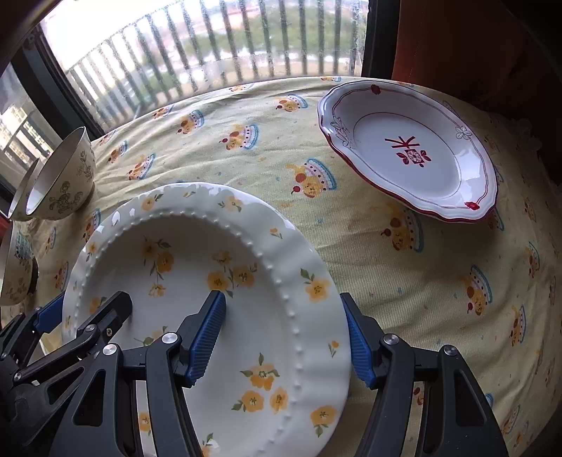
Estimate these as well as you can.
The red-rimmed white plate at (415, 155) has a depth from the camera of 15.8 centimetres.
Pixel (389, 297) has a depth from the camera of 12.3 centimetres.
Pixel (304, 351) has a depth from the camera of 8.7 centimetres.
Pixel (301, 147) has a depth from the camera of 17.7 centimetres.
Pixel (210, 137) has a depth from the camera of 19.4 centimetres.
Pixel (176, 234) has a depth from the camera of 12.7 centimetres.
